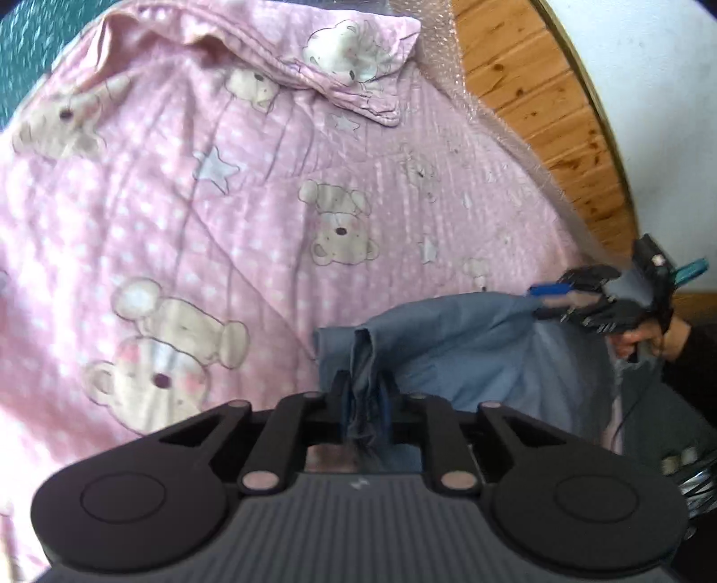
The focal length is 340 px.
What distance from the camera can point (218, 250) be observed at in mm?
148

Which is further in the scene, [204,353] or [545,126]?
[545,126]

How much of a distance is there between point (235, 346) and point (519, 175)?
23.58 inches

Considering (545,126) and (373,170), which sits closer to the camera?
(373,170)

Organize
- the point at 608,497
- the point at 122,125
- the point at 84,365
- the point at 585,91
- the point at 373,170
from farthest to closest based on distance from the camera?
the point at 585,91 → the point at 373,170 → the point at 122,125 → the point at 84,365 → the point at 608,497

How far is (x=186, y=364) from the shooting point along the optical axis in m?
0.125

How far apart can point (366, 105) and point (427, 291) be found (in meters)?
0.170

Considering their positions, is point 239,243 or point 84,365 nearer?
point 84,365

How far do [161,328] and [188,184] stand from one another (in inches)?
2.91

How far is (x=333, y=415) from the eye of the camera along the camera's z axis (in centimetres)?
9.7

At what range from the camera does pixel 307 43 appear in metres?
0.198

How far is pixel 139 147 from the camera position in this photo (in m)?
0.126

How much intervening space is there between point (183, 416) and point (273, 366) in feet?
0.164

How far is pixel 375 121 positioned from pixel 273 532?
0.971 ft

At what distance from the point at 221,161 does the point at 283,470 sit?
0.160 meters

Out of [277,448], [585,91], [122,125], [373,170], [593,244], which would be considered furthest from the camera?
[593,244]

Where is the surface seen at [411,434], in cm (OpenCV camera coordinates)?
(1.6, 4.0, 9.6)

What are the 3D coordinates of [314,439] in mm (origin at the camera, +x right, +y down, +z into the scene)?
(-14, 41, 95)

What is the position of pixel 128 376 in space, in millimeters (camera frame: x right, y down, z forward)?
(-92, 29, 106)

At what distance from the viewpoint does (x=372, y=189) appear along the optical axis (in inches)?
9.04

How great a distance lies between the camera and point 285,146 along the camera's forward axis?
0.621ft

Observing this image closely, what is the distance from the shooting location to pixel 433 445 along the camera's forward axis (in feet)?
0.233

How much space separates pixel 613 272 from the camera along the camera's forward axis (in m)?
0.349
